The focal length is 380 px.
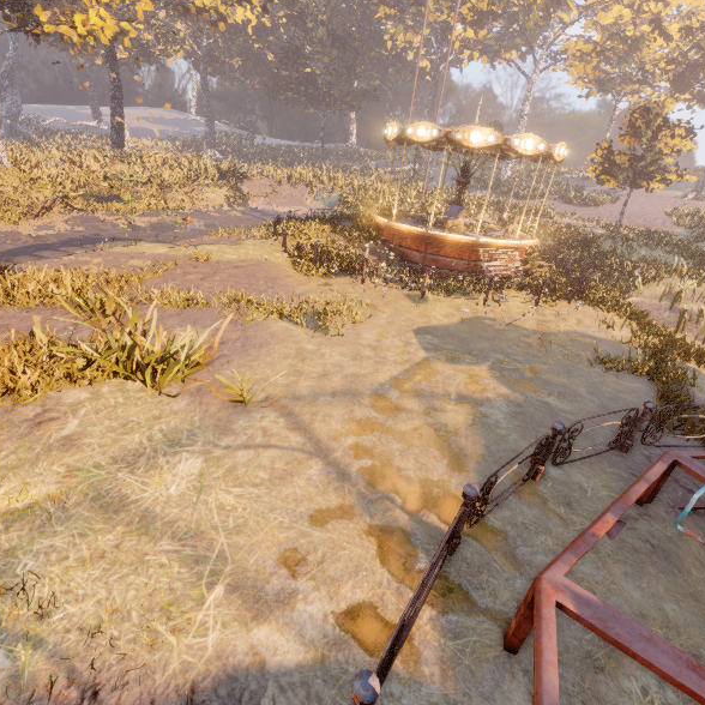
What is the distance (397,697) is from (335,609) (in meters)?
0.82

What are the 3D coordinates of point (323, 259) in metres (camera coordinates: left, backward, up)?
(1.00, -13.18, 3.17)

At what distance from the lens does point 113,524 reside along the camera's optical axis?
3.85 meters

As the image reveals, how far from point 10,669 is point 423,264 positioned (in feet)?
53.4

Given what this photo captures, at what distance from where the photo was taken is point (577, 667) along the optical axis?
3307mm

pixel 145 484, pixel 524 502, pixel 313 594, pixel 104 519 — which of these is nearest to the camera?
pixel 313 594

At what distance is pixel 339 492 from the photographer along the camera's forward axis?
4.78 m

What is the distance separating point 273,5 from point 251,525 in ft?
217

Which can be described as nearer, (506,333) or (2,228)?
(506,333)

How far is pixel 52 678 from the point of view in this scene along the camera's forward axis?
2.66m

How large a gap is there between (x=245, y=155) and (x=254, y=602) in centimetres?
6597

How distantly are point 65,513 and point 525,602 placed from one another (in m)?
4.47

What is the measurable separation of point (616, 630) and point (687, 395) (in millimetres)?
6945

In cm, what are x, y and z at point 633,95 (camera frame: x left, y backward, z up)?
(-3477, -4790, 3175)

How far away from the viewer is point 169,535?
3.84 metres

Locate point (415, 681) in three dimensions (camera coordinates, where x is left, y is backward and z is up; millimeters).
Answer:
(-521, -3109, -2714)

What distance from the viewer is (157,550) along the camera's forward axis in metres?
3.67

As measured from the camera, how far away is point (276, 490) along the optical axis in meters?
4.57

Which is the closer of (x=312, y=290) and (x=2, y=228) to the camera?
(x=312, y=290)

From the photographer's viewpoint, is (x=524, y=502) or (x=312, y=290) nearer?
(x=524, y=502)

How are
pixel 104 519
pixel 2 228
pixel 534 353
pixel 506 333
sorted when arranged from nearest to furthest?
1. pixel 104 519
2. pixel 534 353
3. pixel 506 333
4. pixel 2 228

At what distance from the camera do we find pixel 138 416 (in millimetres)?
5417

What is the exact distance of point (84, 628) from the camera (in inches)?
117
